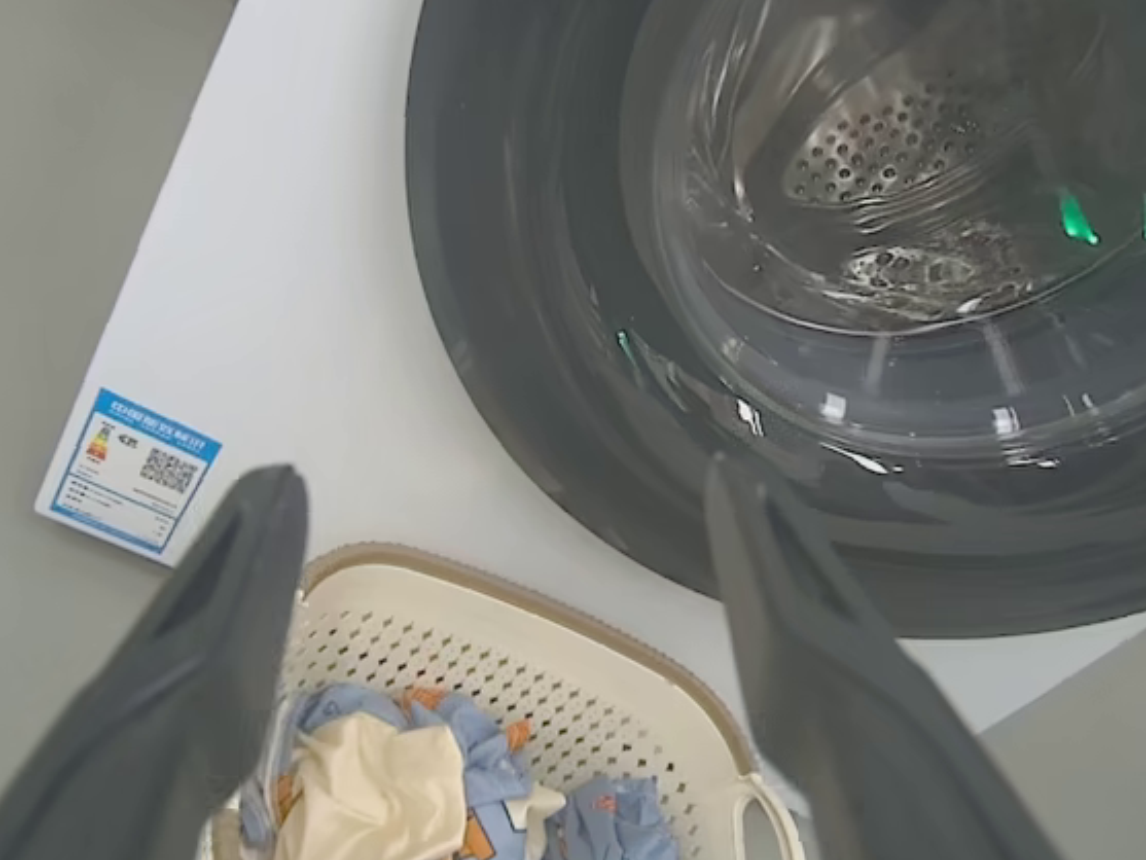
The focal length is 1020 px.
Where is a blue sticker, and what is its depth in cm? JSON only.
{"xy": [147, 457], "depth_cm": 53.4}
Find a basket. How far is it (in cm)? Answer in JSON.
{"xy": [402, 622], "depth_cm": 56.6}
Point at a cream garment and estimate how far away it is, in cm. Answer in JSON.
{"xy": [375, 821], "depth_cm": 49.6}
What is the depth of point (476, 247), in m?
0.42
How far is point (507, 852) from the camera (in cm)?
49.5
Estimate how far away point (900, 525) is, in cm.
49.4
